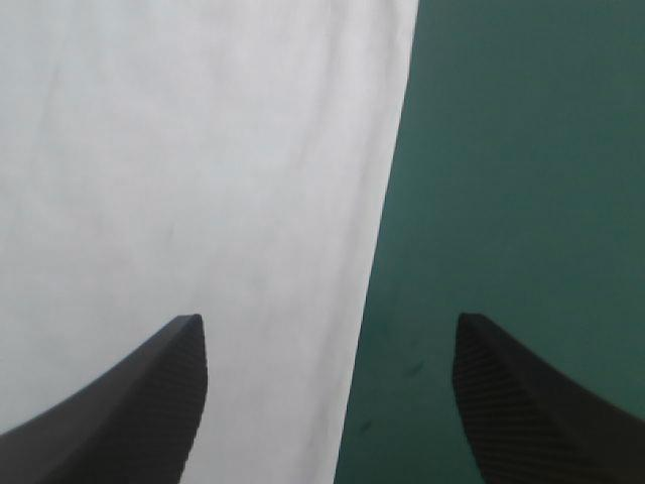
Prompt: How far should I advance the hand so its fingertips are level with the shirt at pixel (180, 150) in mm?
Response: About 123 millimetres.

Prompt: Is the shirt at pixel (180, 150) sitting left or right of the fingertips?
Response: Easy: left.

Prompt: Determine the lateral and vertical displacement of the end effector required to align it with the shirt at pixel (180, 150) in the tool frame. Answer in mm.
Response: You'd move 66 millimetres to the left and 21 millimetres up.

